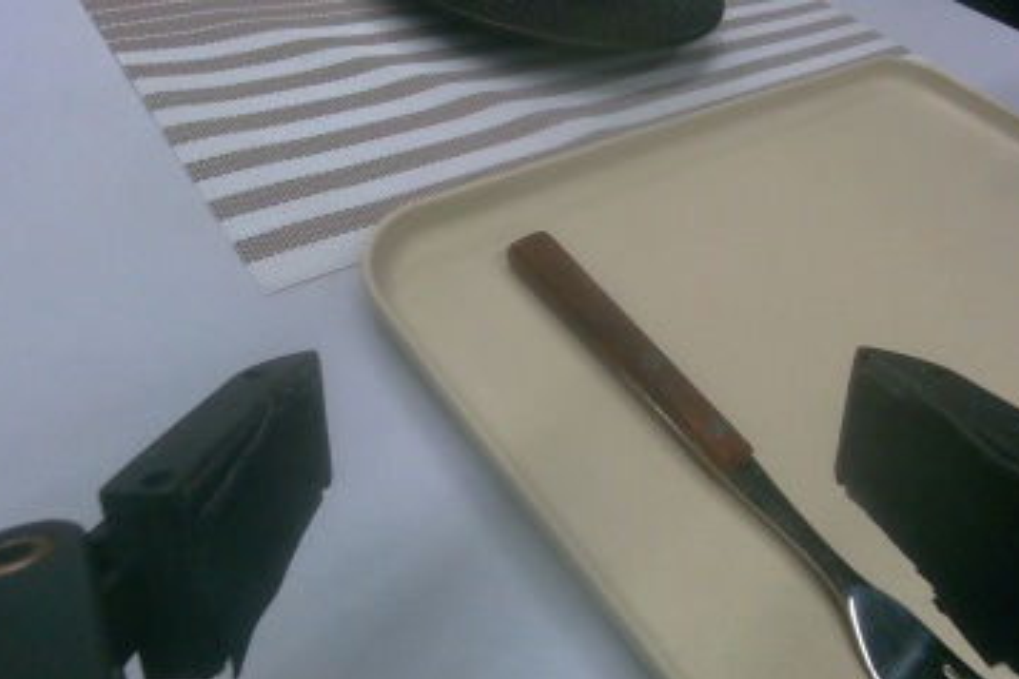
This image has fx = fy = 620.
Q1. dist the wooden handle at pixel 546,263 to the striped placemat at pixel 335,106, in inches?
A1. Roughly 5.0 inches.

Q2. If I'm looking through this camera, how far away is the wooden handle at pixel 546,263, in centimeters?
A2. Roughly 20.4 centimeters.

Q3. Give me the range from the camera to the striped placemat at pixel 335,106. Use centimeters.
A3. Roughly 25.9 centimeters.

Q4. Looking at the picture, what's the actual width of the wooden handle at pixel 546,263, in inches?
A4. Roughly 0.6 inches.

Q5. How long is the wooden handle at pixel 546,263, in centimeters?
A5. Roughly 9.8 centimeters.

